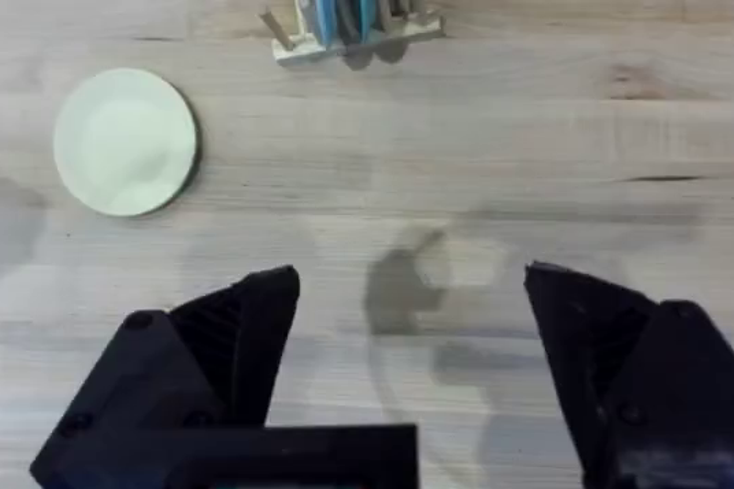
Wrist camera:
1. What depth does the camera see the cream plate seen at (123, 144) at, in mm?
Approximately 394 mm.
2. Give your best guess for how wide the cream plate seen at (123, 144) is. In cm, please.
Approximately 11.8 cm.
